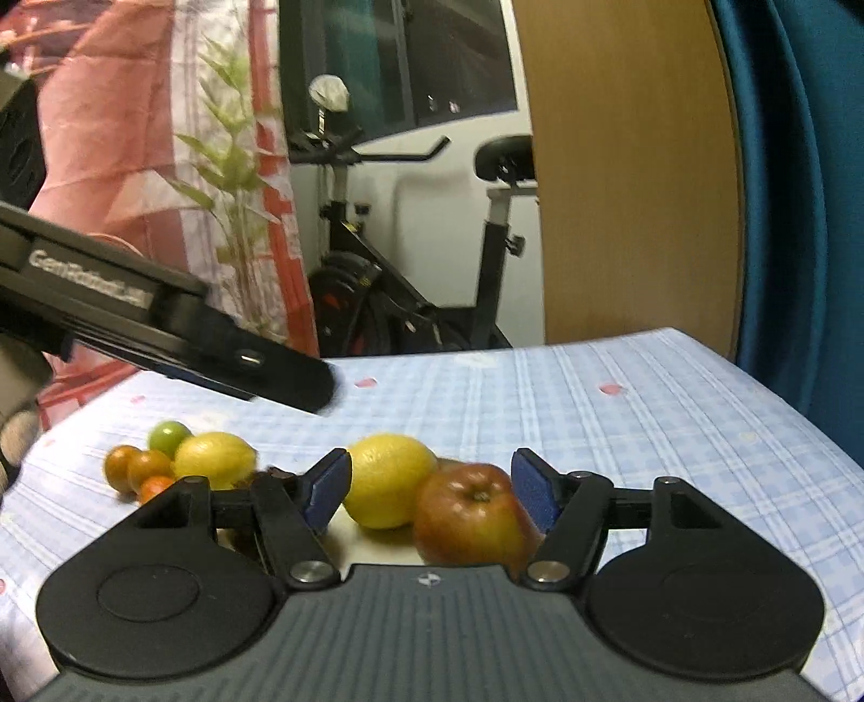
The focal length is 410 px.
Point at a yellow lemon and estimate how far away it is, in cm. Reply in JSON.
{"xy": [387, 479], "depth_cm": 20.5}
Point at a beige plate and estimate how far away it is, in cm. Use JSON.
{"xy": [357, 540], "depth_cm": 21.3}
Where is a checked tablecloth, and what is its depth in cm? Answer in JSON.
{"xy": [621, 432], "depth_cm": 29.1}
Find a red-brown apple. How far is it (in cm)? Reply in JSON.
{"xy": [471, 519], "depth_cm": 16.0}
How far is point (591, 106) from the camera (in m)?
0.441
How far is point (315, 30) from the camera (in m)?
1.394
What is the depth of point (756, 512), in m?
0.176
